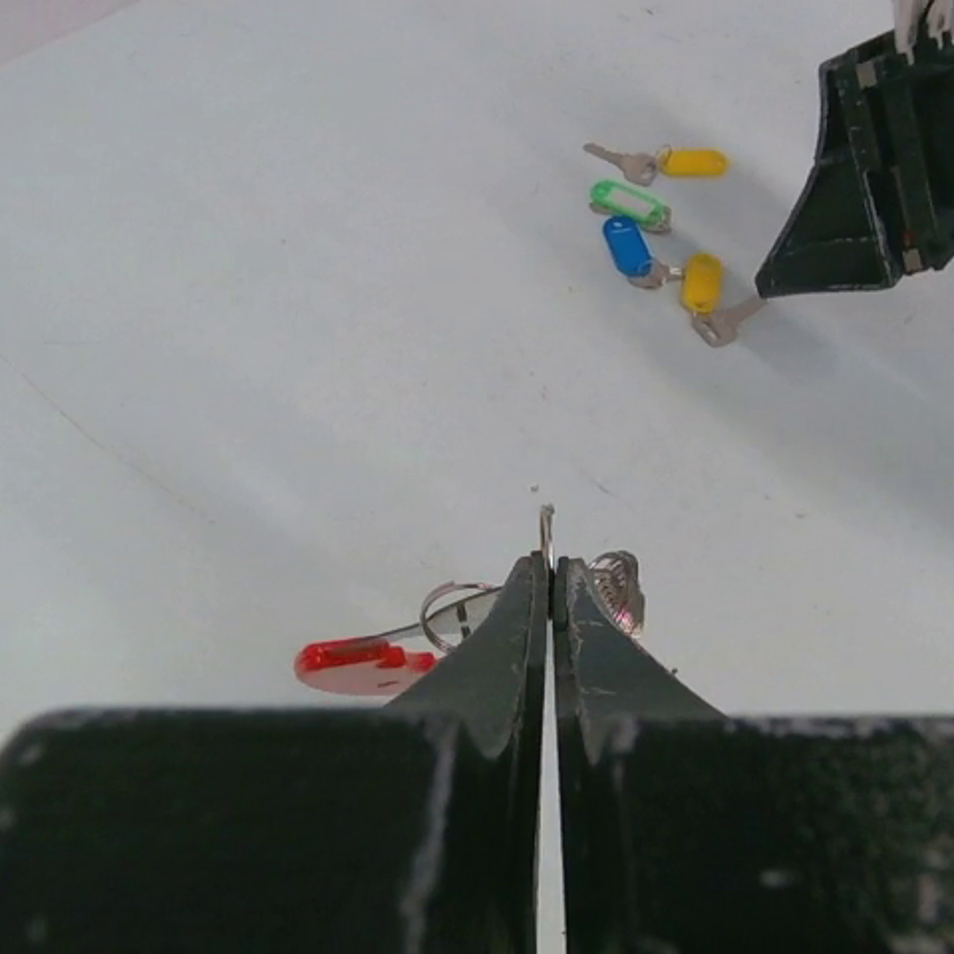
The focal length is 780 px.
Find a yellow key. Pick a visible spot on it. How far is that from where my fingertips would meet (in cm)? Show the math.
Where the fingertips would meet: pixel (549, 575), depth ≈ 14.9 cm
Yellow key: pixel (674, 159), depth ≈ 52.4 cm
Forward = object depth - fingertip depth = 52.4 - 14.9 = 37.5 cm
Right of the fingertips ≈ 8.0 cm
Down from the fingertips ≈ -23.7 cm
Total distance = √(forward² + right² + down²) = √(37.5² + 8.0² + (-23.7)²) = 45.1 cm
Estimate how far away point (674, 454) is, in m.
0.430
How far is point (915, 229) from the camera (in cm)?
33.5
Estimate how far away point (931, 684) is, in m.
0.392
